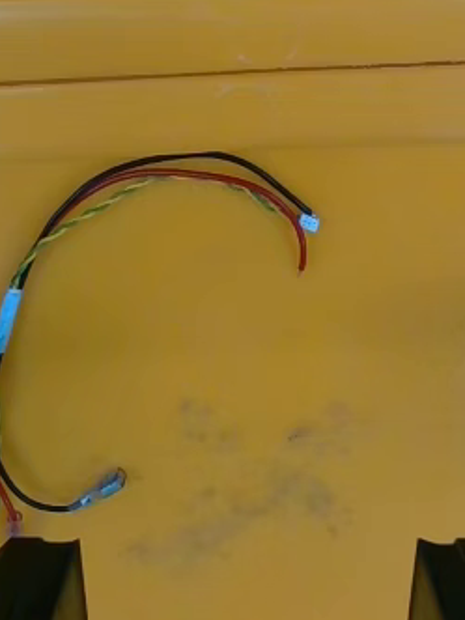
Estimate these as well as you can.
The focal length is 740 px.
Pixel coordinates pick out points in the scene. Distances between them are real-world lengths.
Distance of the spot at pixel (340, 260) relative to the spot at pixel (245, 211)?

~1.3 in

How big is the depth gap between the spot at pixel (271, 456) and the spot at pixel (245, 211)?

~1.6 in

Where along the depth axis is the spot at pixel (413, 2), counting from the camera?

~5.0 in

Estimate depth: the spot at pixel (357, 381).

~9.6 in

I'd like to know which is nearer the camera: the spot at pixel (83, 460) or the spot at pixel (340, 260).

The spot at pixel (340, 260)

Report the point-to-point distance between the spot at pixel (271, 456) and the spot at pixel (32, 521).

~3.5 in

